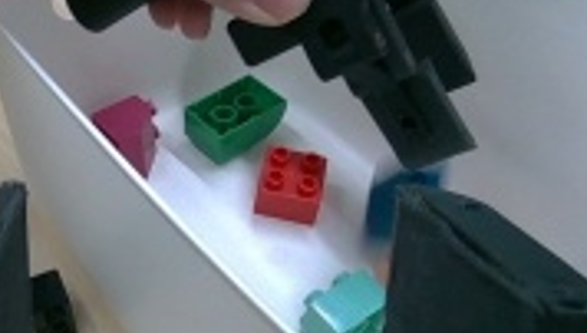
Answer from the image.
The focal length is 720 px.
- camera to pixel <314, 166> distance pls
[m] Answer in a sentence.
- In camera coordinates, pixel <314, 166> has a depth of 0.37m.
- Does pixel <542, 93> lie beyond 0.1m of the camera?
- yes
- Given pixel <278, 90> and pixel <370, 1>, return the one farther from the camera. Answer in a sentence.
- Out of pixel <278, 90> and pixel <370, 1>, the one further from the camera is pixel <278, 90>.
